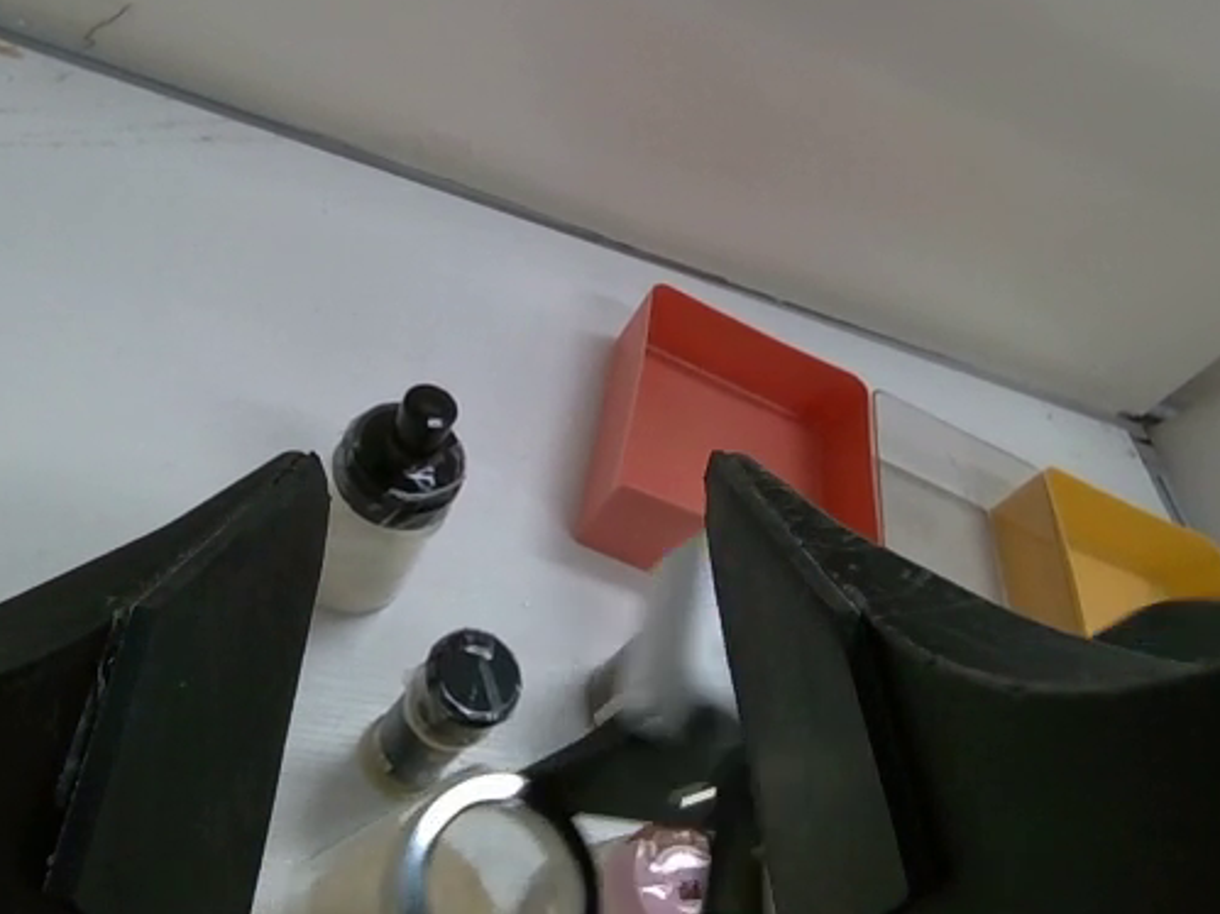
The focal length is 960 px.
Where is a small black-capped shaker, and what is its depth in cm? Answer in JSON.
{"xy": [465, 687], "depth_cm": 38.0}
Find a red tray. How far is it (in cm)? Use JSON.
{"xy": [700, 387], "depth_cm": 71.3}
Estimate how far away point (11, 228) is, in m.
0.553
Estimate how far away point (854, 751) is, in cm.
7.9
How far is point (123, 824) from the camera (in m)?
0.080
